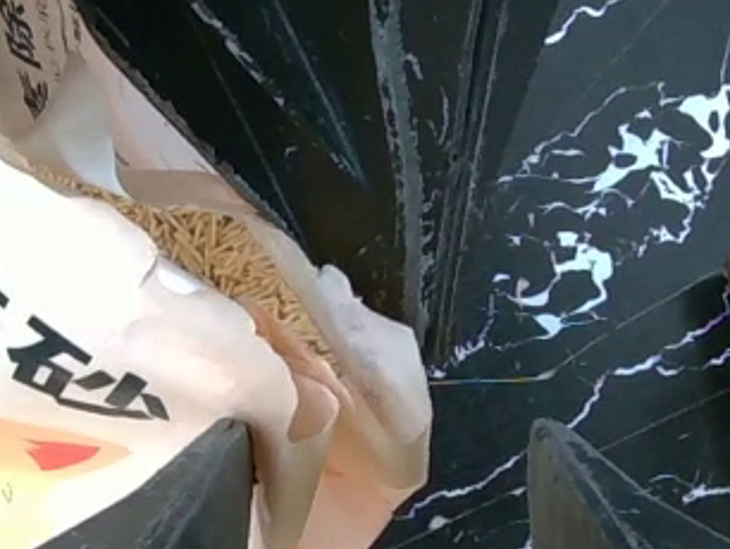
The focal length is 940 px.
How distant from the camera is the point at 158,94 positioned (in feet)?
0.480

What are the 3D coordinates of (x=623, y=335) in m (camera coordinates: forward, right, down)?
(0.340, 0.095, 0.023)

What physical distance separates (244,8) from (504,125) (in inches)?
1.54

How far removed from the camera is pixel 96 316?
13.7 cm

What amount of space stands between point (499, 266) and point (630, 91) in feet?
0.309

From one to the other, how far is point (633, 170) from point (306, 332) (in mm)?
251

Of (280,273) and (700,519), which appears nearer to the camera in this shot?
(280,273)

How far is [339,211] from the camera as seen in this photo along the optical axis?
5.39 inches

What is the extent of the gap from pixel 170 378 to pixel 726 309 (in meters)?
0.262

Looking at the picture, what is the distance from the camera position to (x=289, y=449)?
0.139 m

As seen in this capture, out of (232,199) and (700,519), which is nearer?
(232,199)

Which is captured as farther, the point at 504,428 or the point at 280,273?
the point at 504,428

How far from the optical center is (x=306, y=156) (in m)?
0.134

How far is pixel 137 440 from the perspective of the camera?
0.563ft

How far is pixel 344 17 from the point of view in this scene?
112mm

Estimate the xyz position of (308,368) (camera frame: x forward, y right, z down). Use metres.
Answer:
(0.139, -0.008, 0.014)

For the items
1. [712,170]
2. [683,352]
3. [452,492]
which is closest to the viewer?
[452,492]

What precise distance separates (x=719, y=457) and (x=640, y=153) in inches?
4.73

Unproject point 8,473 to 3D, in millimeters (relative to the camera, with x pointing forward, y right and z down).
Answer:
(203, -77, 43)

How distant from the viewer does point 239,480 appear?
13.4 cm

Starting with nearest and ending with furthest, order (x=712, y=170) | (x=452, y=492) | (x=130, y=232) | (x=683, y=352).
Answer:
(x=130, y=232) < (x=452, y=492) < (x=683, y=352) < (x=712, y=170)

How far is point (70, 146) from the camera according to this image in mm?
133
